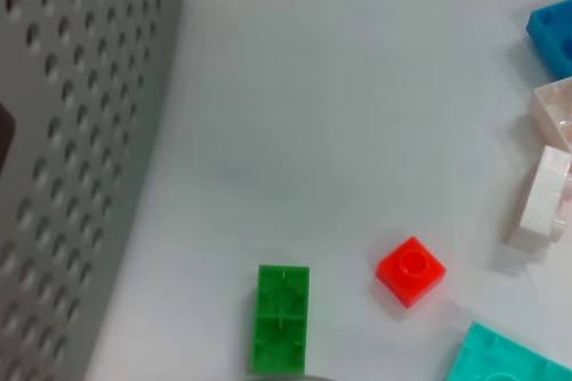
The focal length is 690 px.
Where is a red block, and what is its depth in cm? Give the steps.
Position in the image: (410, 269)
Endpoints: (390, 290), (429, 253)
Span in pixels = sqrt((429 - 390)^2 + (290 - 253)^2) = 54 px
True span ≈ 1.7 cm
Distance from the camera = focal length * true span / span in pixels = 690 * 1.7 / 54 = 21.7 cm
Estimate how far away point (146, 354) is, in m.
0.213
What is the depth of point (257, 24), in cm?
26.4
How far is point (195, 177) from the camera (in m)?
0.237
